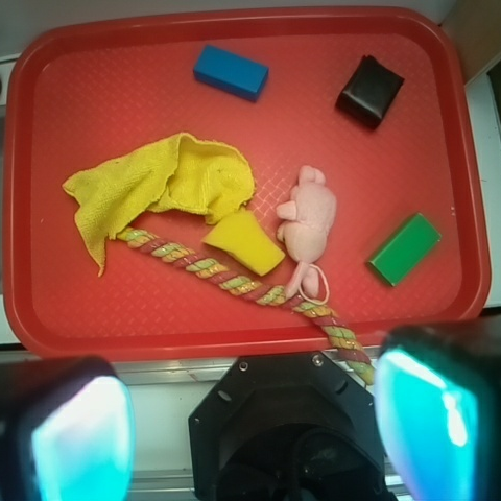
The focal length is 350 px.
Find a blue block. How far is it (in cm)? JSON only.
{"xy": [231, 71], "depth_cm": 29.2}
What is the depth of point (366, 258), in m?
0.294
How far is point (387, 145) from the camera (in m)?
0.302
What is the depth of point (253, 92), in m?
0.291
